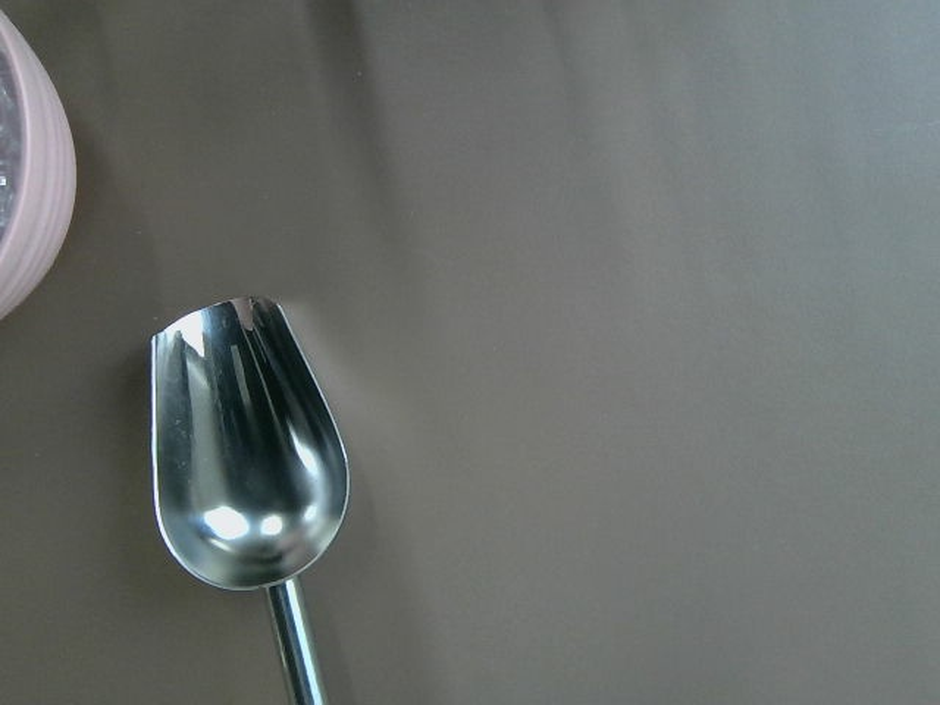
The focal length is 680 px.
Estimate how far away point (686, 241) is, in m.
0.370
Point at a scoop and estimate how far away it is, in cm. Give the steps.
Location: (250, 456)
Opposite edges: (154, 500), (347, 500)
Apparent size = 347 - 154 = 193 px
Real size: about 9.6 cm
Distance from the camera = focal length * real size / apparent size = 680 * 9.6 / 193 = 33.8 cm
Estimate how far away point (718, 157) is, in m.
0.369
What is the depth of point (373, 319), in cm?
37.1
